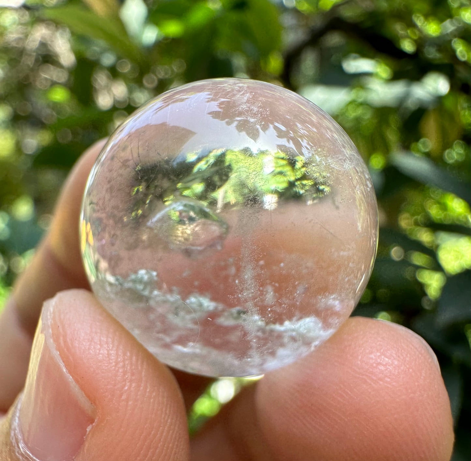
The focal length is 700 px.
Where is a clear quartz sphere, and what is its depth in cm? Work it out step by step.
Position in the image: (228, 227)
Opposite edges: (219, 79), (241, 375)
Apparent span = sqrt((241 - 219)**2 + (375 - 79)**2) = 297 px
True span ~ 3.1 cm
Depth = focal length * true span / apparent span = 700 * 3.1 / 297 = 7.3 cm
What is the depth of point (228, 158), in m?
0.07
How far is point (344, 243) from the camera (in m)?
0.07
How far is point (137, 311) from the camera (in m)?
0.07
